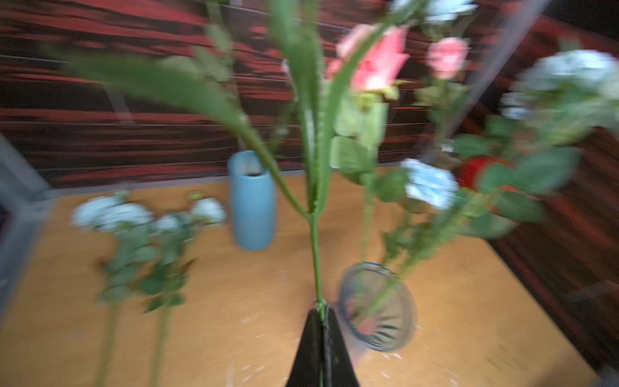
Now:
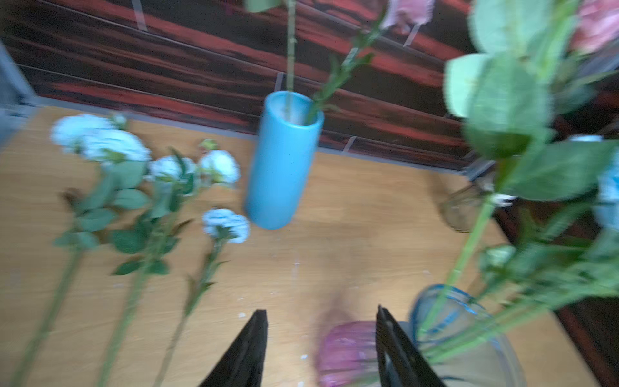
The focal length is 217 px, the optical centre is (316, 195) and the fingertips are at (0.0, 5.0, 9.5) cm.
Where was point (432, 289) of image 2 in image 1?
[354, 267]
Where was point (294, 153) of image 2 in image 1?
[257, 194]
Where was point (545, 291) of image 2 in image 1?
[421, 251]
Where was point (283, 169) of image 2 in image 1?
[253, 206]
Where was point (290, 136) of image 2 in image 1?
[251, 185]
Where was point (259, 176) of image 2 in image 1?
[238, 214]
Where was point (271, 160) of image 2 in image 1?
[243, 202]
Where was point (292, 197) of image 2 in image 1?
[267, 223]
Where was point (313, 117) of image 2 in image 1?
[265, 166]
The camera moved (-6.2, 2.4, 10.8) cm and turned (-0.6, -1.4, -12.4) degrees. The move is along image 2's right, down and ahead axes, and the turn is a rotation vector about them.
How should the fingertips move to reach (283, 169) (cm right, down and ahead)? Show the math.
Same point in image 1: (253, 206)
Lens distortion: small
With the camera's turn undone = (253, 206) rotated by (0.6, 1.4, 12.4) degrees = (258, 191)
Disparity in x = 258 - 283 = -25 px
Pixels from centre = 258 - 316 = -58 px
Depth = (focal length * move right - pixels from centre * move ahead) / disparity = (217 * (-6.2) - (-58) * 10.8) / (-25) = (-1345.4 - (-626.4)) / (-25) = -719 / (-25) = 28.8 cm
Right of the camera: about -4.4 cm
Down from the camera: about -3.3 cm
Offset = (right, down, depth) - fingertips = (-4.4, -3.3, 28.8) - (0.0, 5.0, 9.5) = (-4.4, -8.3, 19.3) cm
Between the fingers? no
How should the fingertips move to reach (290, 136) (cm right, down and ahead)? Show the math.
Same point in image 1: (251, 185)
Lens distortion: small, but non-square pixels can throw off triangulation
Depth: about 26.3 cm
Right of the camera: about -3.1 cm
Down from the camera: about -6.7 cm
Offset = (right, down, depth) - fingertips = (-3.1, -6.7, 26.3) - (0.0, 5.0, 9.5) = (-3.1, -11.7, 16.8) cm
Between the fingers? no
